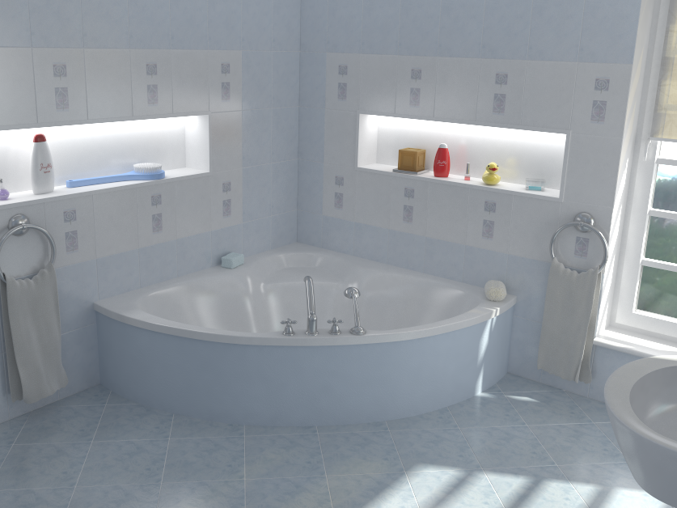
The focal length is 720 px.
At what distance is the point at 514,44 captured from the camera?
11.7 feet

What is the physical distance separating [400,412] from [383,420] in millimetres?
91

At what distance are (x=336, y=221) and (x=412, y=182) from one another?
62 centimetres

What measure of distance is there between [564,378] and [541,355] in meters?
0.16

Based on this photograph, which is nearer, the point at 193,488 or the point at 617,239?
the point at 193,488

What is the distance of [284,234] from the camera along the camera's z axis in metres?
4.62

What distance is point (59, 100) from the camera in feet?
10.5

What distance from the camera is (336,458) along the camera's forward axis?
10.2 feet

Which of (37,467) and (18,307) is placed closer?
(37,467)

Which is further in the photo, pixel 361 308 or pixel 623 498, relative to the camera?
pixel 361 308

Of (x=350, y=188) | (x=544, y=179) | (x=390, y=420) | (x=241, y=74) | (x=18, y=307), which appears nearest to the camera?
(x=18, y=307)

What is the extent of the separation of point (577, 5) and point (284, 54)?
5.66ft

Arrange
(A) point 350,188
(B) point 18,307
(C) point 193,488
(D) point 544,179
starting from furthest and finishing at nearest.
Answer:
(A) point 350,188
(D) point 544,179
(B) point 18,307
(C) point 193,488

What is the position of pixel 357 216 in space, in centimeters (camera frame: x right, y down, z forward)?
(12, -23, 438)

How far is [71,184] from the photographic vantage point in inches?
136

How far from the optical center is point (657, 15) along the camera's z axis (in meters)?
3.34

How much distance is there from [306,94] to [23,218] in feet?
6.38

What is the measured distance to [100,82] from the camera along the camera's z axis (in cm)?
333

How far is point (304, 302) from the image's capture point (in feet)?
13.9

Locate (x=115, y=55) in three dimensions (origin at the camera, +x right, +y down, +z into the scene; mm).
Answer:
(-1058, -941, 3366)

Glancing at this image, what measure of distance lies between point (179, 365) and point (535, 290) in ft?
6.06

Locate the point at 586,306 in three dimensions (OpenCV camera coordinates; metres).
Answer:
(1.21, 0.26, 3.54)

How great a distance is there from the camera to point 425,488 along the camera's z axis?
2917 mm
